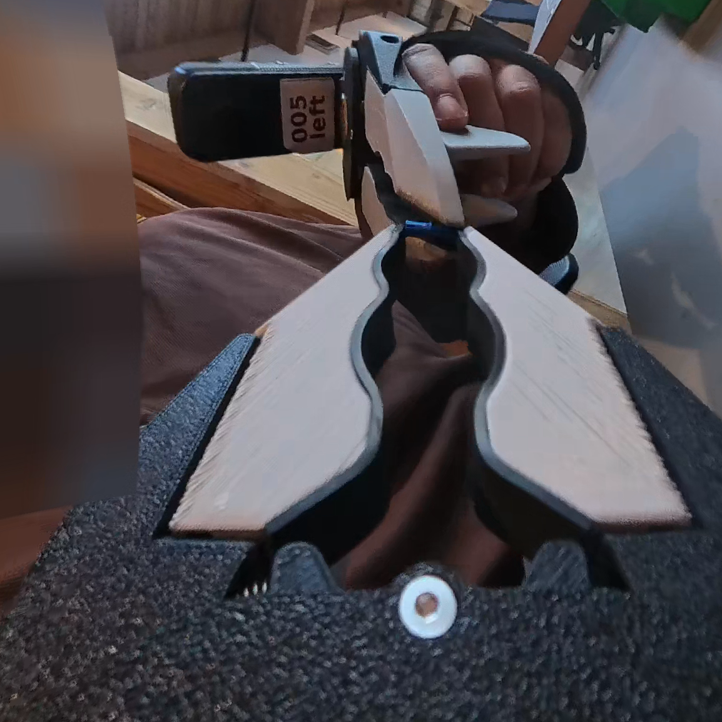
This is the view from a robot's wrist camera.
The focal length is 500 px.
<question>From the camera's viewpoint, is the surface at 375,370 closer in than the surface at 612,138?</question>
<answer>Yes</answer>
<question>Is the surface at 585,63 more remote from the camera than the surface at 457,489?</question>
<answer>Yes</answer>
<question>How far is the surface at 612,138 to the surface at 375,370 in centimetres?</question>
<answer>39.4 cm</answer>
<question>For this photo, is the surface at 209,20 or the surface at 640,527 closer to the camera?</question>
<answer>The surface at 640,527</answer>
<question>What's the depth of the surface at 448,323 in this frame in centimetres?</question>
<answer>33.1 cm</answer>
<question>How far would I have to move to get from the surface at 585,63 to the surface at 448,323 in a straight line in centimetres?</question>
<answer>52.4 cm</answer>
